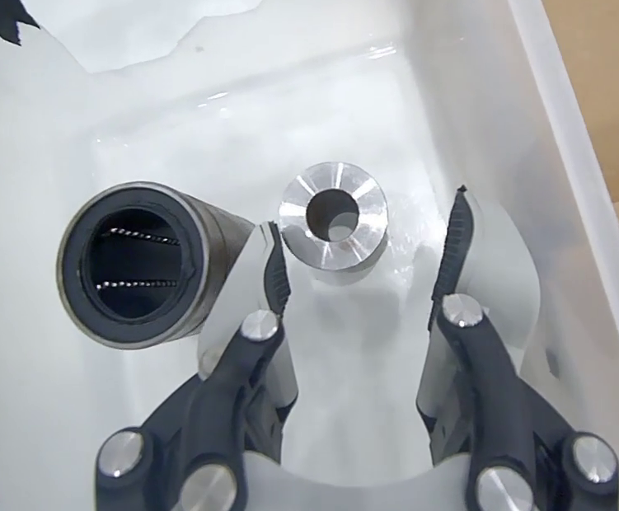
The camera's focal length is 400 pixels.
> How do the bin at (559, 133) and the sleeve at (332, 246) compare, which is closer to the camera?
The bin
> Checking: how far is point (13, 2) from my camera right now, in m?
Roughly 0.132 m
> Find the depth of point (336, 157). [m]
Roughly 0.189 m
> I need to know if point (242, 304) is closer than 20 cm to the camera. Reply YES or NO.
YES
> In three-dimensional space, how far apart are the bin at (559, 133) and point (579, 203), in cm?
Roughly 1.6 cm
